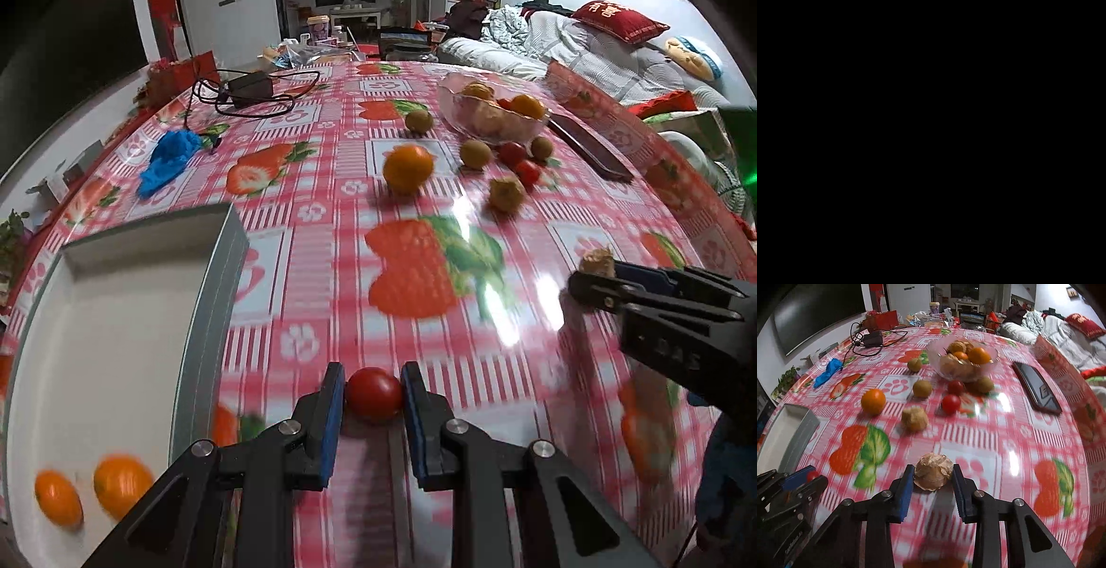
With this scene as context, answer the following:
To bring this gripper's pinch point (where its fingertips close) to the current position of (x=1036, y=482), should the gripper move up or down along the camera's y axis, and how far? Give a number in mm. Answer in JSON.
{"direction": "down", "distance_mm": 19}

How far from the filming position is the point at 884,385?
0.211 m

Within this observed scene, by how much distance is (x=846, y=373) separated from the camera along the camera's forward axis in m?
0.258

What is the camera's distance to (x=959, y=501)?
77mm

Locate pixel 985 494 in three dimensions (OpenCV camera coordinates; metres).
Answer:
(0.033, 0.038, 0.073)

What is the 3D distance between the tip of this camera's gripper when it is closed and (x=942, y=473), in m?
0.021

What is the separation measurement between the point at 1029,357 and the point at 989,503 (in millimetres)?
449

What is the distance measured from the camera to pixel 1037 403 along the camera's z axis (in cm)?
16.6

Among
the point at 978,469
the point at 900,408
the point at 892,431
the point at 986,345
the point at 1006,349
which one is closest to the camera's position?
the point at 978,469

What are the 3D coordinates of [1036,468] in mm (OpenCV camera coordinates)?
(122, 41, 120)

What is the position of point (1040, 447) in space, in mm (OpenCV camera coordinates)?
(141, 17, 135)

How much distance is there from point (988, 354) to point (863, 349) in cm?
42.0

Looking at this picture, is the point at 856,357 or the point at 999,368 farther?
the point at 856,357

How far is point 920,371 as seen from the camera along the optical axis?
0.748 feet

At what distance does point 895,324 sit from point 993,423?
3004mm

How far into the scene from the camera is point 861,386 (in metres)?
0.215

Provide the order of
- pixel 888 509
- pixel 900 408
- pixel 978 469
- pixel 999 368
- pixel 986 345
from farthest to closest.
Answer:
pixel 999 368 > pixel 986 345 > pixel 900 408 > pixel 978 469 > pixel 888 509

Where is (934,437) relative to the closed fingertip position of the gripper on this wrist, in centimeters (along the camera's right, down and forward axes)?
(0.0, -3.2, 2.1)

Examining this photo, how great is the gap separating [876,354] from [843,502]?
1.205ft

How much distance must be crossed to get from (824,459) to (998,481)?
21.5 centimetres

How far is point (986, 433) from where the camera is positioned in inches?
5.91

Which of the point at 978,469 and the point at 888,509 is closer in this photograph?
the point at 888,509

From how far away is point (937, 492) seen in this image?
0.381 feet

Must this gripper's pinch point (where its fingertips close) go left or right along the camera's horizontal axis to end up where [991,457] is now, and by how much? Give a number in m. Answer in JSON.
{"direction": "right", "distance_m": 0.062}

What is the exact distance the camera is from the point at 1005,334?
1448 millimetres
